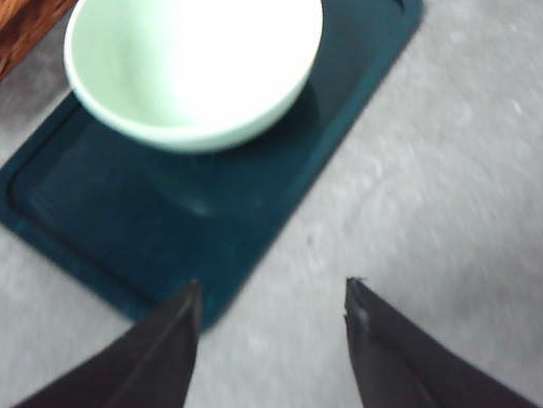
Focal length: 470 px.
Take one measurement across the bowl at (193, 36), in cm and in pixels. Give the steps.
True size ~ 13.0 cm
Opposite edges: (65, 42), (319, 42)
Apparent size = 319 - 65 = 254 px
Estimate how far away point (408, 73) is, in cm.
29.3
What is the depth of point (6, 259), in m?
0.27
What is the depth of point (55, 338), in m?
0.25
